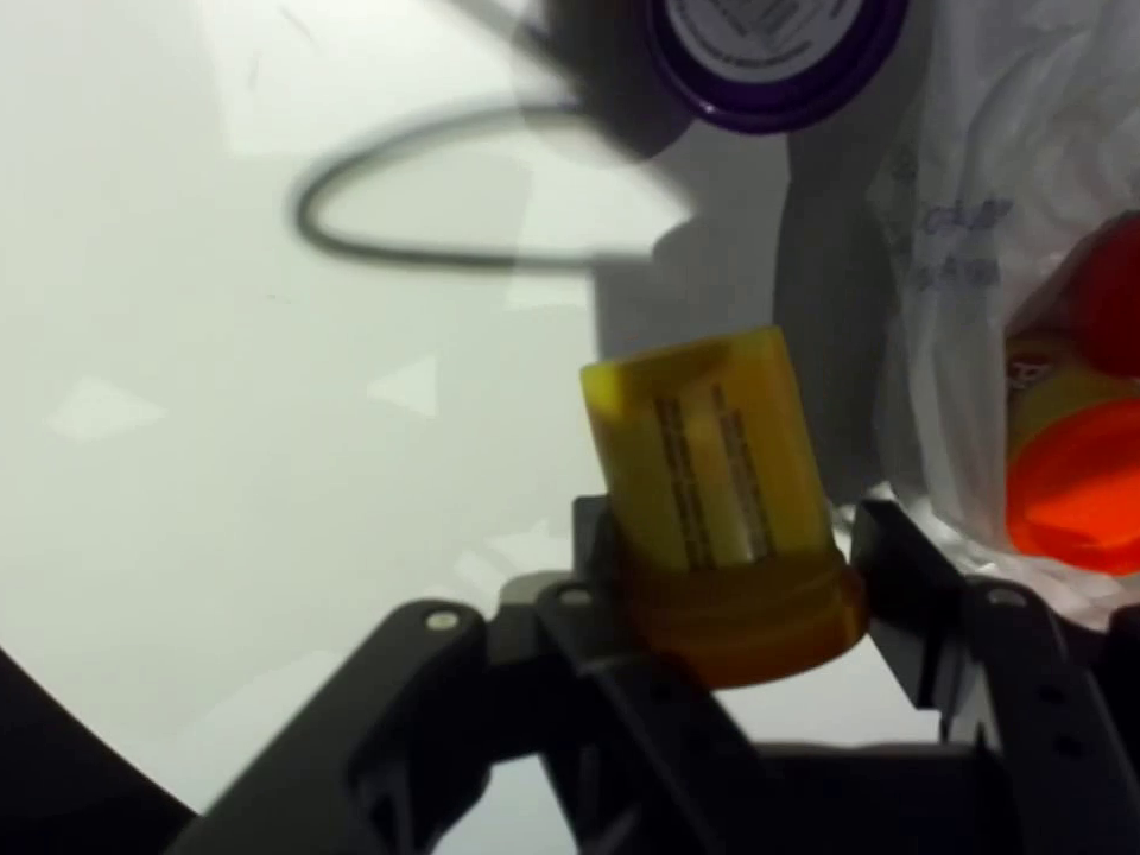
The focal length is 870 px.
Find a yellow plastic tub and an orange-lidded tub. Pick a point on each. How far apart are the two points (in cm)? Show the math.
Yellow plastic tub: pixel (701, 464), depth: about 15.1 cm
Orange-lidded tub: pixel (1118, 486), depth: about 21.0 cm
Gap in the image plane: about 10.9 cm
Depth gap = 21.0 - 15.1 = 5.9 cm
Straight-line distance = sqrt(gap in the image plane^2 + depth gap^2) = sqrt(10.9^2 + 5.9^2) = 12.4 cm
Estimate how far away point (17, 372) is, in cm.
26.9
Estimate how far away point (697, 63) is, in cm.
15.7
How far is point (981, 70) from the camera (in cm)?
18.1
